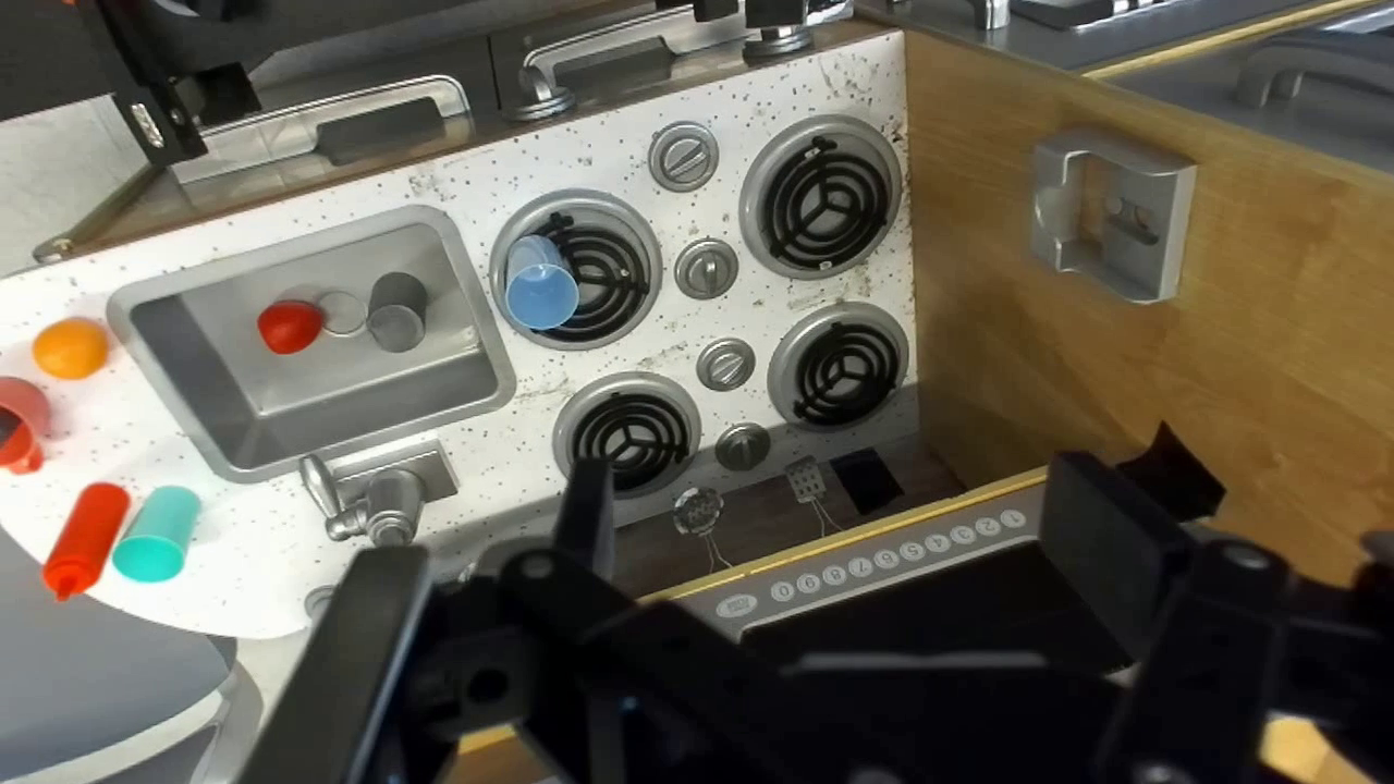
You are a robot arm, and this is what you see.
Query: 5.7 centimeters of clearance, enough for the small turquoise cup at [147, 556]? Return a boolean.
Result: true
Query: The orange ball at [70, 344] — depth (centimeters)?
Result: 53.3 centimeters
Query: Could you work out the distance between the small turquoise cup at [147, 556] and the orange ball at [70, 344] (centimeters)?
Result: 16.4 centimeters
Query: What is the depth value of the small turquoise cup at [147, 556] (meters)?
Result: 0.590 meters
